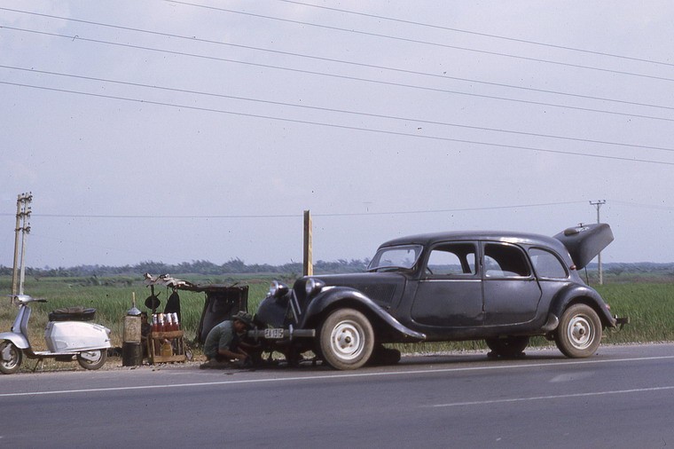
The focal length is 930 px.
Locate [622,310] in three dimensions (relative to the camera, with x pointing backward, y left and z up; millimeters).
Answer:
(-27094, -8312, -2495)

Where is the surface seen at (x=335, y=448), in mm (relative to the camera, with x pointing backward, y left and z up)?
(-6484, 9, -1562)

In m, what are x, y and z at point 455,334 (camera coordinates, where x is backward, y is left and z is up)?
(-12.84, -1.64, -1.53)

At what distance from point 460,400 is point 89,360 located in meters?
6.60

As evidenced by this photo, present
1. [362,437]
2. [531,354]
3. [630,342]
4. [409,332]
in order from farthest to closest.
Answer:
[630,342]
[531,354]
[409,332]
[362,437]

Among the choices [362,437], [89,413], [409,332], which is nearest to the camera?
[362,437]

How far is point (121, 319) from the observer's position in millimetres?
28328

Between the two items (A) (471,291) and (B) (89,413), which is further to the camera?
(A) (471,291)

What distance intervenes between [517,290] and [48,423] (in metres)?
7.50

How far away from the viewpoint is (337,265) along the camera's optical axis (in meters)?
30.2

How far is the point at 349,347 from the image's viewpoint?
12.3 metres

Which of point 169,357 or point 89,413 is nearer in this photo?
point 89,413

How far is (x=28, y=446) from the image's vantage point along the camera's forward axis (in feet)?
21.7

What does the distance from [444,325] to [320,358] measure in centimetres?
180

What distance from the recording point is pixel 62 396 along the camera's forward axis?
9.63 m

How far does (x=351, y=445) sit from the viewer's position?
21.6 feet

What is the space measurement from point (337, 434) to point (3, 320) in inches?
1219

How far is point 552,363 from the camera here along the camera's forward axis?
1288cm

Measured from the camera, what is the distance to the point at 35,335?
2317cm

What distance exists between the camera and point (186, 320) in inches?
911

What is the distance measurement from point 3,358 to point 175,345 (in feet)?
8.69

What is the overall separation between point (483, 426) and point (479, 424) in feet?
0.28

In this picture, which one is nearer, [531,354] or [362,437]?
[362,437]
